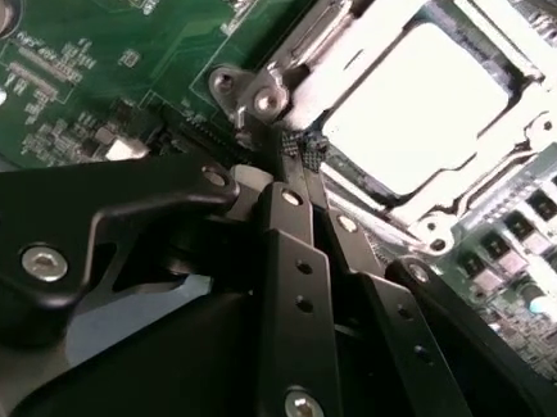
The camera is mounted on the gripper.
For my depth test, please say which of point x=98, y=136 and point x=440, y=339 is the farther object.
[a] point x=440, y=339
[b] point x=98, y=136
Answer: b
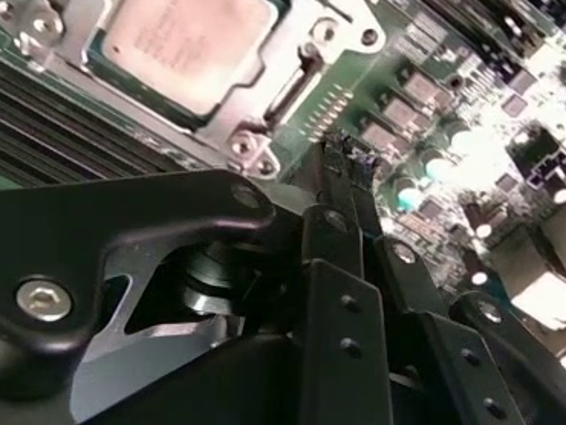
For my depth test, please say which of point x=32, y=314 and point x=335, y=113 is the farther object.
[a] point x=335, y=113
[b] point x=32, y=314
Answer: a
